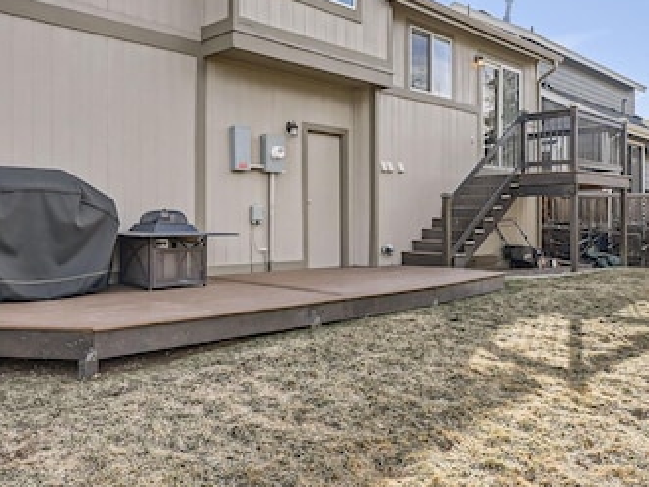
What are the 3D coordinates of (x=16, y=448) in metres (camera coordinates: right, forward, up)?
(-1.49, 3.03, -0.98)

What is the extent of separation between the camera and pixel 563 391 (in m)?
3.94

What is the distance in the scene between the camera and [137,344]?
4.26m

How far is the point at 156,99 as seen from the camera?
22.4 ft

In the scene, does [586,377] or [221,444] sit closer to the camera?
[221,444]

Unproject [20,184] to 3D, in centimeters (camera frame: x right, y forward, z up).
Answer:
(-262, 523, 52)

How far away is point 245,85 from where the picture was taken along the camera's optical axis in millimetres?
7671

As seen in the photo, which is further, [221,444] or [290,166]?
[290,166]

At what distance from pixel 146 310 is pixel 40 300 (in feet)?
3.89

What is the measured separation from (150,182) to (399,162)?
4260 millimetres

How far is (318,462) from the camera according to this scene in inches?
116

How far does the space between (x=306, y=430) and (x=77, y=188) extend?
138 inches

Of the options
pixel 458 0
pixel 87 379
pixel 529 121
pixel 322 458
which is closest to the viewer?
pixel 322 458

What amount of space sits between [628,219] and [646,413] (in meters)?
9.72

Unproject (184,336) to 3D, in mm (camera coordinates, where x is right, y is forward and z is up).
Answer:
(-1026, 4544, -664)

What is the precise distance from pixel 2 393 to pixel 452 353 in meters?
3.12

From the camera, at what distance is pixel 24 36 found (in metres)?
5.79

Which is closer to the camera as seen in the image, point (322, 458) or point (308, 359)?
point (322, 458)

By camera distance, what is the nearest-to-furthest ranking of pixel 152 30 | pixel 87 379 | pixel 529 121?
pixel 87 379 → pixel 152 30 → pixel 529 121

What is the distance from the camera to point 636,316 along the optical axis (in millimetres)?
6400

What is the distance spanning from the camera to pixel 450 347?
5.01 metres

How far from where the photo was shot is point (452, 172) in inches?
422

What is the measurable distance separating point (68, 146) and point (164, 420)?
376 cm
